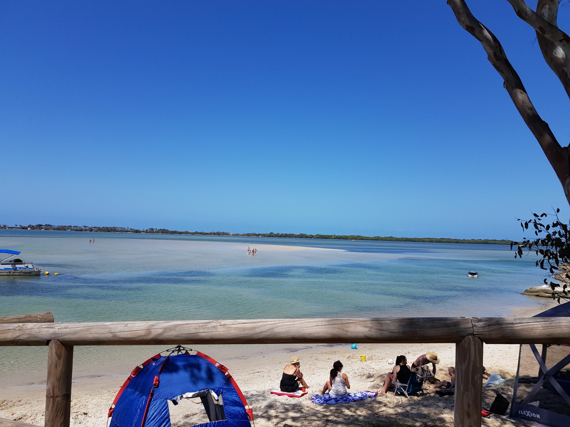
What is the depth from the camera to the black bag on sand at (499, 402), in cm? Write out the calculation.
Edge pixels: (500, 393), (491, 413)
Actual size across the view ≈ 28.2 cm
Size in the image = sqrt((500 - 491)^2 + (413 - 393)^2) = 22 px
Focal length ≈ 390 px
Depth = focal length * actual size / size in the image = 390 * 28.2 / 22 = 499.9 cm
